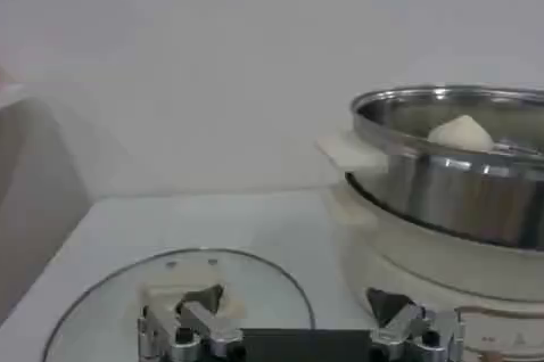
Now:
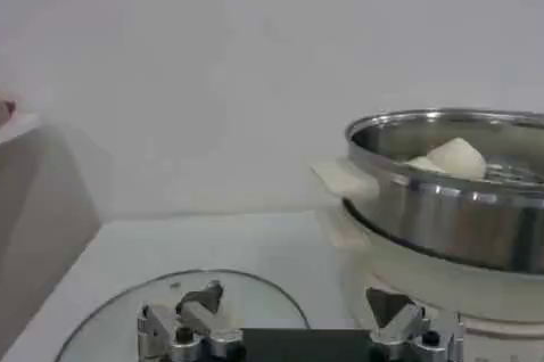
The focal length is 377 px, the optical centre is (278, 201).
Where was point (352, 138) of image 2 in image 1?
[358, 111]
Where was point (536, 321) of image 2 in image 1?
out of view
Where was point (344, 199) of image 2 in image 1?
[348, 176]
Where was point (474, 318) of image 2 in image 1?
[480, 296]
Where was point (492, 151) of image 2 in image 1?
[498, 130]
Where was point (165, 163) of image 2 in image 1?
[158, 139]
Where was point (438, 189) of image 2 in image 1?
[448, 162]
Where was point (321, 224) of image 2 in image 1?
[324, 201]
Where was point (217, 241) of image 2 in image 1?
[213, 221]
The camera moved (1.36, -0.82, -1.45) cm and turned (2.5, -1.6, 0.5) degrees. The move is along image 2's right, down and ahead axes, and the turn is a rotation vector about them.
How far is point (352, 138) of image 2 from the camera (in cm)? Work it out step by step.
Same point in image 1: (358, 111)
Lens distortion: small
Corrected for the turn = (358, 111) rotated by (-2.5, 1.6, -0.5) degrees = (368, 127)
Disparity in x = 368 - 352 = 16 px
Pixels from centre = 368 - 278 = 90 px
Depth = (focal length * move right - pixels from centre * move ahead) / disparity = (377 * 1.36 - 90 * (-1.45)) / 16 = (512.72 - (-130.5)) / 16 = 643.22 / 16 = 40.2 cm
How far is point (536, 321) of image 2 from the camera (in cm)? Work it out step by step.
Same point in image 1: out of view, so can't triangulate
Estimated depth ~ 32.0 cm
